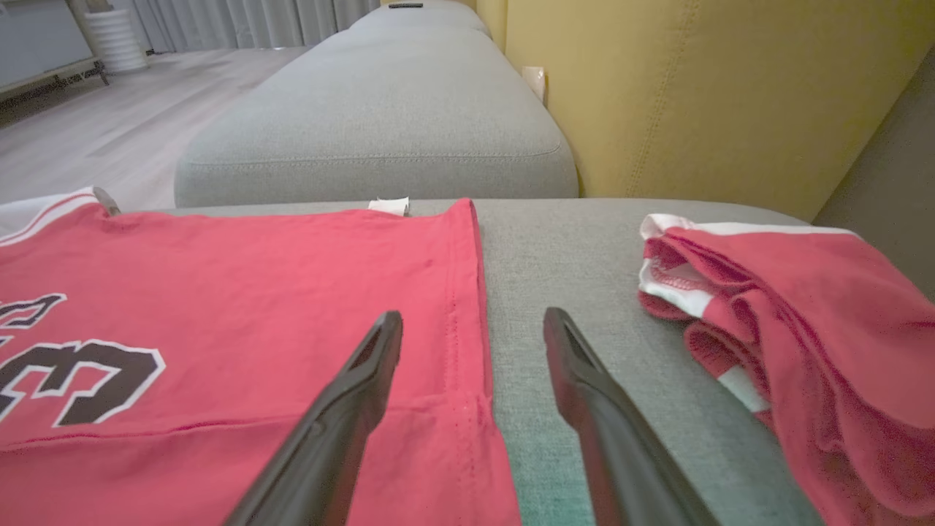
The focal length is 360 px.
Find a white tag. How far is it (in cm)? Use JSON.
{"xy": [384, 205], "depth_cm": 27.5}
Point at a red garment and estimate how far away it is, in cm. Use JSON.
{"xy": [206, 313], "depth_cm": 17.6}
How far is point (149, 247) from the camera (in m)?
0.223
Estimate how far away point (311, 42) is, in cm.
300.8
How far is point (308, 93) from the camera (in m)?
0.538
